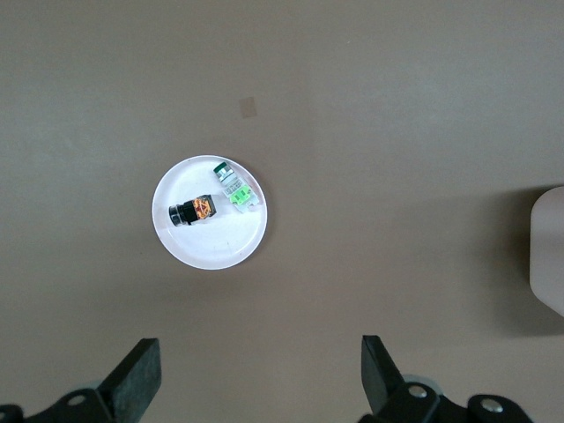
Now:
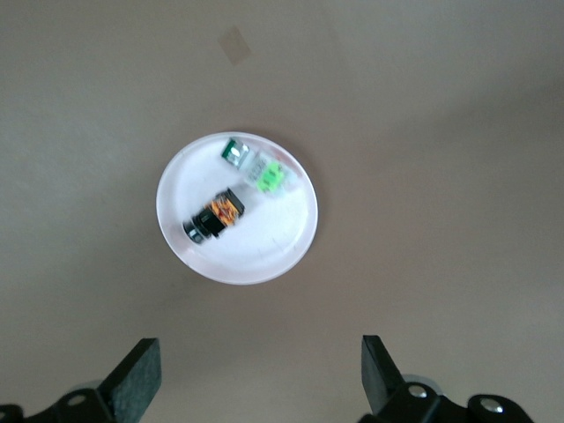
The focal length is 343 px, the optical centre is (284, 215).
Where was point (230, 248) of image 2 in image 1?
[194, 238]
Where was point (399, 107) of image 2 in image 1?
[339, 180]
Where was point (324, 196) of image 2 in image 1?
[273, 223]
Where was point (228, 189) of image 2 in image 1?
[210, 195]
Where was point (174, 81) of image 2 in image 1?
[201, 114]
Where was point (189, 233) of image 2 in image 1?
[171, 215]
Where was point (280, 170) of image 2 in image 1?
[249, 193]
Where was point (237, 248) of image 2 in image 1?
[200, 239]
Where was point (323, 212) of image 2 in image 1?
[269, 234]
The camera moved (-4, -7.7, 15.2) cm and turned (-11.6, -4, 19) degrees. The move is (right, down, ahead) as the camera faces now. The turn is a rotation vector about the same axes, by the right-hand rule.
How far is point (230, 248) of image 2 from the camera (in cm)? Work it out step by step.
In image 1: (194, 238)
Lens distortion: small
With the camera's turn undone = (194, 238) rotated by (11.6, 4, -19) degrees = (220, 194)
Parallax in y = 194 - 248 = -54 px
Pixels from centre = 194 - 215 = -21 px
Depth = (focal length × move down - pixels from centre × move ahead) / parallax = (343 × (-7.7) - (-21) × 15.2) / (-54) = (-2641.1 - (-319.2)) / (-54) = -2321.9 / (-54) = 43.0 cm
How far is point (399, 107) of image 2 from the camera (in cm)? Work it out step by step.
In image 1: (339, 180)
Lens distortion: small
With the camera's turn undone = (339, 180) rotated by (11.6, 4, -19) degrees = (340, 86)
Parallax in x = 340 - 399 = -59 px
Pixels from centre = 340 - 284 = 56 px
Depth = (focal length × move right - pixels from centre × move ahead) / parallax = (343 × (-4) - 56 × 15.2) / (-59) = (-1372 - 851.2) / (-59) = -2223.2 / (-59) = 37.7 cm
